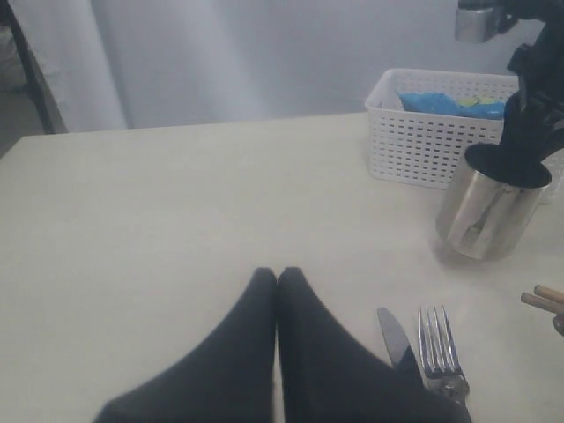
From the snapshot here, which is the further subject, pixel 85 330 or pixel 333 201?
pixel 333 201

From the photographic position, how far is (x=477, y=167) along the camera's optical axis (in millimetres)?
357

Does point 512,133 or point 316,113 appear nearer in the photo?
point 512,133

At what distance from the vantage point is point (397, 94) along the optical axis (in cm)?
55.5

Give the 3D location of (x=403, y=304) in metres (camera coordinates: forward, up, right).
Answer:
(0.357, -0.092, 0.101)

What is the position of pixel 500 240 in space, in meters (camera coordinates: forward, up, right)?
(0.346, -0.038, 0.174)

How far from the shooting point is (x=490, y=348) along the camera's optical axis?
320mm

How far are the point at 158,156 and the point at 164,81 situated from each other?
0.752 ft

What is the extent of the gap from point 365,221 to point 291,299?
36.8 cm

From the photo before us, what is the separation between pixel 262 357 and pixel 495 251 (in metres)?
0.33

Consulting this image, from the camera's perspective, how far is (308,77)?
777 millimetres

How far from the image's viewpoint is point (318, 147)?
0.60 m

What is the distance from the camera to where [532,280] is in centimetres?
37.5

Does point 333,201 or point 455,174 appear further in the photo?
point 333,201

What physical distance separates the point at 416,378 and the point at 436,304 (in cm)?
8.6

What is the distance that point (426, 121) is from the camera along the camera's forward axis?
0.45m

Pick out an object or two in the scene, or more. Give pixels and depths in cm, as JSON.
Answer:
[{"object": "basket", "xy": [423, 133], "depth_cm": 45.8}, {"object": "knife", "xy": [391, 333], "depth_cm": 32.8}, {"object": "blue chip bag", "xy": [441, 104], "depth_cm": 50.0}]

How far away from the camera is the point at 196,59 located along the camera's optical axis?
0.75 metres
